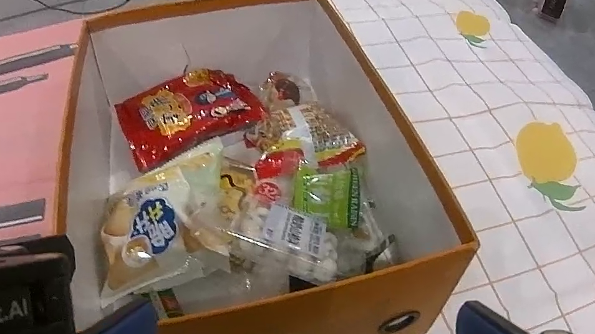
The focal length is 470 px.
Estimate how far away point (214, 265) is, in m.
0.28
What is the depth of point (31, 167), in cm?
38.7
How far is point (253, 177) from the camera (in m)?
0.35
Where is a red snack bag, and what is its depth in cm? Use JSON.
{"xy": [190, 116], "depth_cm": 38.3}
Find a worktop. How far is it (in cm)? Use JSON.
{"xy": [533, 72], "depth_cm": 52.5}
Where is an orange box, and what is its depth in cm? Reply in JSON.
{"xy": [333, 321], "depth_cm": 23.4}
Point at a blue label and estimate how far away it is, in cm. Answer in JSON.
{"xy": [149, 231], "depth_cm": 27.9}
